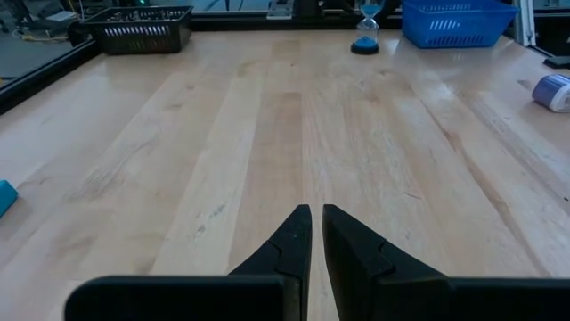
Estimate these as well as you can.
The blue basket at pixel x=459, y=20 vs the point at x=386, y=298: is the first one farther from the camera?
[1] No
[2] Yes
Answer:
[2]
